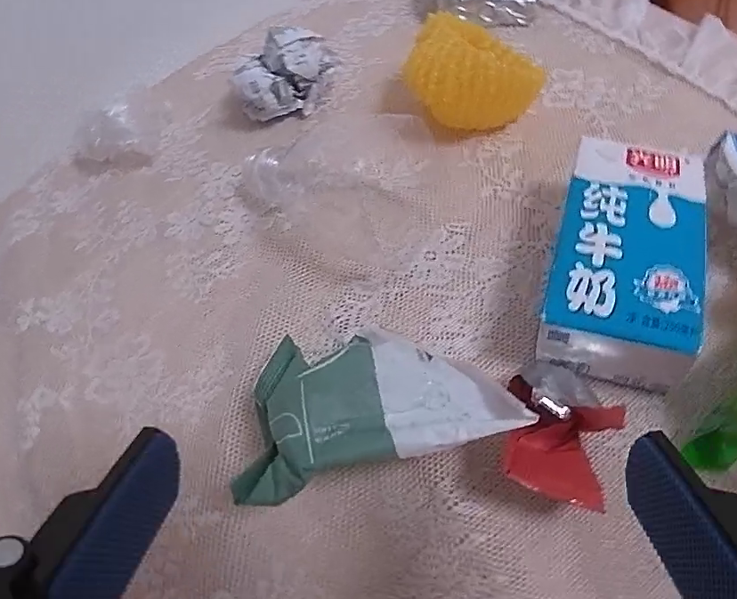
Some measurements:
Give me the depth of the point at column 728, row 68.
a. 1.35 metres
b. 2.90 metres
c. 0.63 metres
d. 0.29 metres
d
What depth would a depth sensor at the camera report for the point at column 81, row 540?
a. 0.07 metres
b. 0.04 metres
a
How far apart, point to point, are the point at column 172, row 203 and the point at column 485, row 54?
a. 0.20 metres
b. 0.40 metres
a
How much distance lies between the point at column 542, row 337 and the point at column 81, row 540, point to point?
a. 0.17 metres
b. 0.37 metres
a
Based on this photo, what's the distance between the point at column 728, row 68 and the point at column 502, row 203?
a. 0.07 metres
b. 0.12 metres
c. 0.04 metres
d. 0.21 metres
d
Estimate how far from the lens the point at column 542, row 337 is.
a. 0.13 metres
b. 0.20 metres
b
